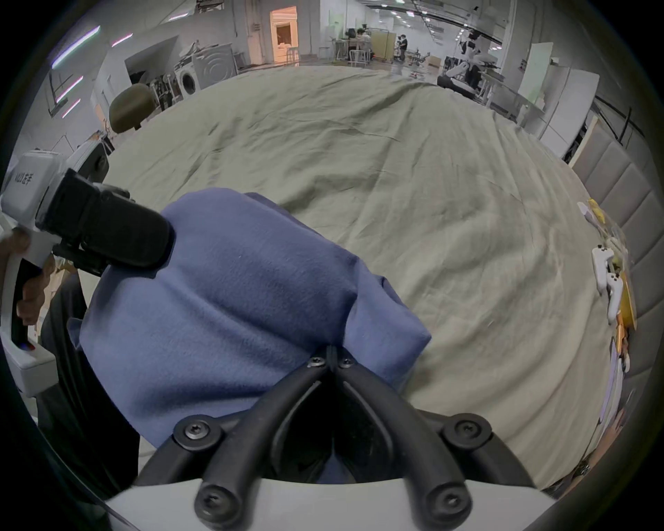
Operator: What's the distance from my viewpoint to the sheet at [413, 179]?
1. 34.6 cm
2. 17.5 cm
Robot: 2. 17.5 cm
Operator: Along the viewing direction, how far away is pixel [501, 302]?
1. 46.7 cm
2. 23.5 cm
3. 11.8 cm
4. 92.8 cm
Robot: 3. 11.8 cm
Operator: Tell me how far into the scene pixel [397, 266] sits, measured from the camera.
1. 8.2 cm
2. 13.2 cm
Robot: 2. 13.2 cm
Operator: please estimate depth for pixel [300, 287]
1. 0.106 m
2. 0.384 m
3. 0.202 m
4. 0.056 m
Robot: 1. 0.106 m
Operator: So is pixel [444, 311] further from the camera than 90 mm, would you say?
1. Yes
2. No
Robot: 1. Yes
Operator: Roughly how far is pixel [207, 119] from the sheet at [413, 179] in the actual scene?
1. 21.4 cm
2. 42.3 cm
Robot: 2. 42.3 cm
